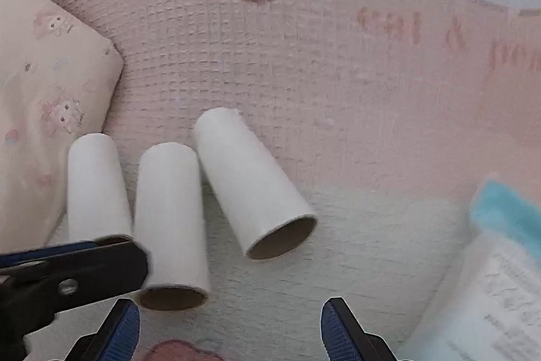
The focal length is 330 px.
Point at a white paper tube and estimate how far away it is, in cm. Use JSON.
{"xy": [262, 205], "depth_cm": 17.2}
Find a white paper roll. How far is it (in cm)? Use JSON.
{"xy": [98, 208], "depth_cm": 18.9}
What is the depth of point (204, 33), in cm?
24.6
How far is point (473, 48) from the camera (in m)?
0.188
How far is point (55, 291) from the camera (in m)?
0.091
